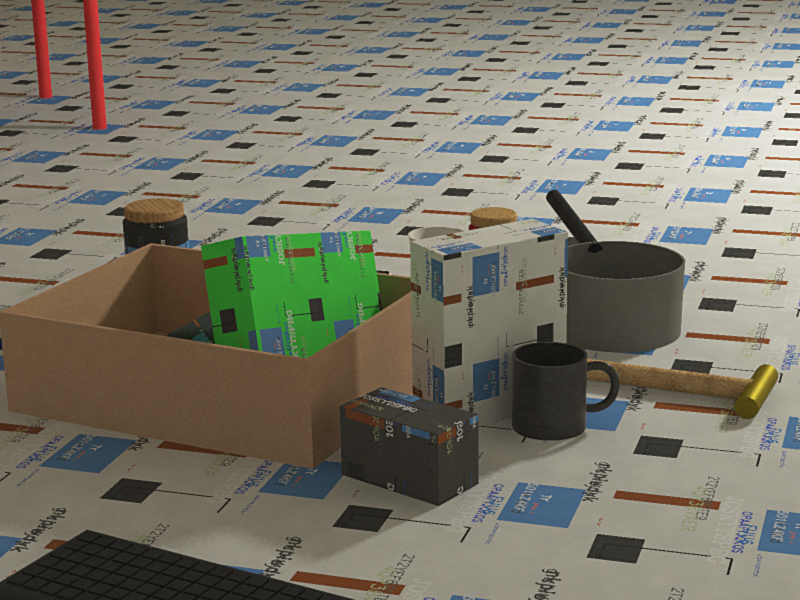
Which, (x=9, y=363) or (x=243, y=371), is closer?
(x=243, y=371)

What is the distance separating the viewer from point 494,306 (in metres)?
1.823

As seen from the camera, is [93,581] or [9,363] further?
[9,363]

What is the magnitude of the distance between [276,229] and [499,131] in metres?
0.785

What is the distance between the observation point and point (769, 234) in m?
2.560

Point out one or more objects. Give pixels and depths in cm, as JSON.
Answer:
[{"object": "box", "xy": [410, 445], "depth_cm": 166.4}]

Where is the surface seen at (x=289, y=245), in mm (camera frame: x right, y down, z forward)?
(-122, -60, 1856)

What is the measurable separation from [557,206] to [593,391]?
0.426m

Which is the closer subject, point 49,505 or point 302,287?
point 49,505

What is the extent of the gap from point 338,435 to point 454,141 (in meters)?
1.490

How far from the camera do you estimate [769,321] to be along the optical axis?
85.61 inches

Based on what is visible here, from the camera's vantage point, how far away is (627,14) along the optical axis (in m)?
4.687

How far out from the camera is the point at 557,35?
4367mm

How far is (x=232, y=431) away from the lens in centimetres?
178.8

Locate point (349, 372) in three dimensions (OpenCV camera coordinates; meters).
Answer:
(-0.054, 0.078, 1.802)

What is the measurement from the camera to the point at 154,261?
7.025ft

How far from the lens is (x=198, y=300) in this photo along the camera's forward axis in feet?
6.981

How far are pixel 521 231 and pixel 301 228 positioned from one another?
0.840 m
